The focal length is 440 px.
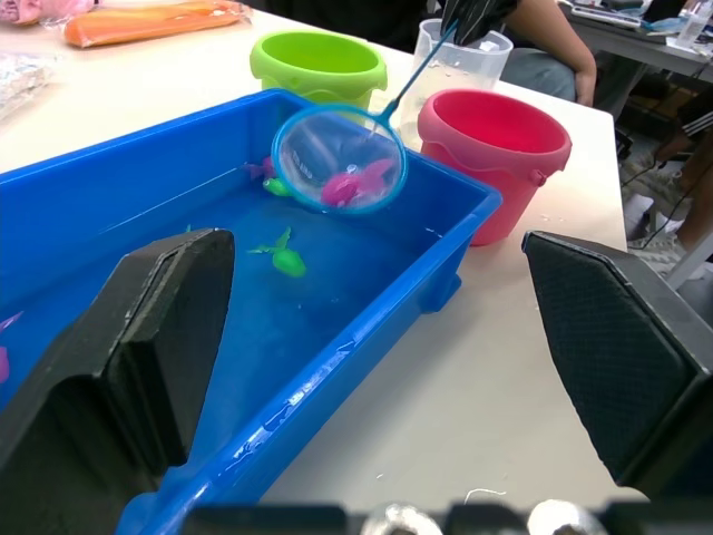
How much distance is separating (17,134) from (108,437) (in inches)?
16.62

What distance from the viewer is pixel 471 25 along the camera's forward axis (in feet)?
1.182

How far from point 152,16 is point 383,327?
60.7 cm

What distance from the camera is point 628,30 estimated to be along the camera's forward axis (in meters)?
1.027

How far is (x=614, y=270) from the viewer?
0.070 metres

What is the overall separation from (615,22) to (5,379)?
1297 millimetres

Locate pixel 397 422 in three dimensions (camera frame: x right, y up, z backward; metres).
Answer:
(0.019, -0.076, -0.217)

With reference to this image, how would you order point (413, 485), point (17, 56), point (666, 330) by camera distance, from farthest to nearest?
point (17, 56) → point (413, 485) → point (666, 330)

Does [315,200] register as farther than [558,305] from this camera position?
Yes

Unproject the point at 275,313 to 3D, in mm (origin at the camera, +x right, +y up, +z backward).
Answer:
(-47, -25, -248)

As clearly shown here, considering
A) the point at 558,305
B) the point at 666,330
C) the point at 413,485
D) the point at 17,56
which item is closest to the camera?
the point at 666,330

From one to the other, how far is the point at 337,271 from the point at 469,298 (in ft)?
0.297

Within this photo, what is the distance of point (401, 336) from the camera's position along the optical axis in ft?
0.837

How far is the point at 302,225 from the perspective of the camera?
0.310 metres

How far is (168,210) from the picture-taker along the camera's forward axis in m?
0.288

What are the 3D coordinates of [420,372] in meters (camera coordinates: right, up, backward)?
(0.034, -0.057, -0.242)

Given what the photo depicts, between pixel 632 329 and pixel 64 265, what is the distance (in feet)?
0.891

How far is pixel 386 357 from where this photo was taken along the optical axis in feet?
0.803

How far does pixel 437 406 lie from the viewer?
0.229m

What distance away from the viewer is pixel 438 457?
20.8 cm

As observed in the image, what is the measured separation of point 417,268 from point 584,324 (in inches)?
5.08

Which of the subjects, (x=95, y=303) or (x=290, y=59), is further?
(x=290, y=59)
